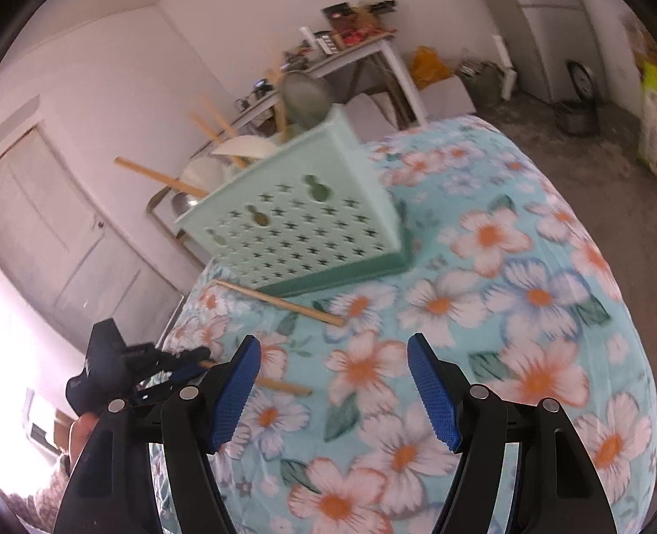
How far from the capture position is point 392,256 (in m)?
0.202

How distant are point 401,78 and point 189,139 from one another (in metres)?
1.683

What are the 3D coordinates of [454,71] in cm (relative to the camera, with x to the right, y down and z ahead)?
(85.5, -135.8, 130.6)

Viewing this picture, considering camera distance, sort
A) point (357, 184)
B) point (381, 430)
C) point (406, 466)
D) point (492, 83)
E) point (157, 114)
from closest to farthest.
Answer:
point (406, 466)
point (381, 430)
point (357, 184)
point (492, 83)
point (157, 114)

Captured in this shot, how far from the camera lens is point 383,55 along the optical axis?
1.312m

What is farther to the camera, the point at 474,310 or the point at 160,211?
the point at 160,211

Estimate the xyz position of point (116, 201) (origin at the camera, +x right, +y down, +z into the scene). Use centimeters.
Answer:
(-137.9, -43.2, 127.3)

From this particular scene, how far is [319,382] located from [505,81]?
213.1 centimetres

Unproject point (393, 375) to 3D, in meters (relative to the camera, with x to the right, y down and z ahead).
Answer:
(0.040, 0.066, 0.150)

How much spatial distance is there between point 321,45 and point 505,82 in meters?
1.301

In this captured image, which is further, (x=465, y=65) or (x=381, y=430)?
(x=465, y=65)

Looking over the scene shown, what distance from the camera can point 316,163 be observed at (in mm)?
151

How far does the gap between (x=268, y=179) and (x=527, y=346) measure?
188 millimetres

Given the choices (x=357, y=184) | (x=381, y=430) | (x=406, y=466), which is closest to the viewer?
(x=406, y=466)

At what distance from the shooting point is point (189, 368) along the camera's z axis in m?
0.223

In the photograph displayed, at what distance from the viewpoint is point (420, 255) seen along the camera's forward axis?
20.3 centimetres

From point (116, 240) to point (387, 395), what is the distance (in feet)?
6.340

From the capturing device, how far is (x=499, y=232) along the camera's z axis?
6.56 inches

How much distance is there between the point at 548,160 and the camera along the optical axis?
780 millimetres

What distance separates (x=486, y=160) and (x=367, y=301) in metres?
0.195

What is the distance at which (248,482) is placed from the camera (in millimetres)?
135

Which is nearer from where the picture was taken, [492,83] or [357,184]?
[357,184]

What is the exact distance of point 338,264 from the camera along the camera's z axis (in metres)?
0.222
